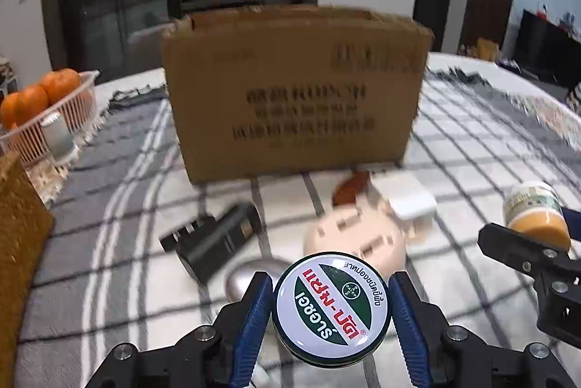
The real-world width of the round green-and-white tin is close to 1.8 in.
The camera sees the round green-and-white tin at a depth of 4.2 in.
